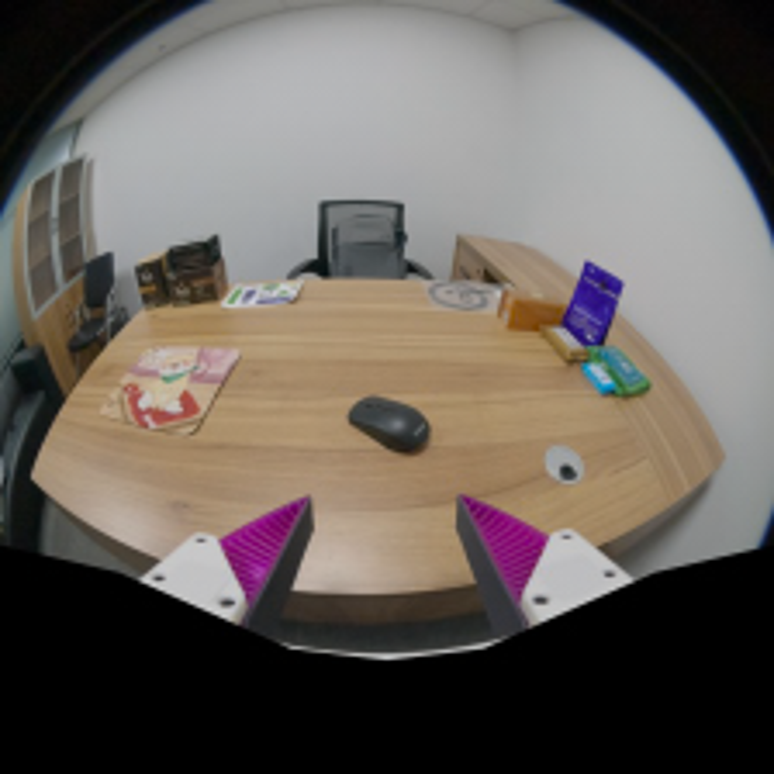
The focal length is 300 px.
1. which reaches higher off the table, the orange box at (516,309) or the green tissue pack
The orange box.
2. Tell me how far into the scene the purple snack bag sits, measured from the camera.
22.4 inches.
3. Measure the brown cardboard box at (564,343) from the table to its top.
1.3 inches.
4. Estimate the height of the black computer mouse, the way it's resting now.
1.2 inches.
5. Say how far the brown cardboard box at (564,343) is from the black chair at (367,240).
39.7 inches.
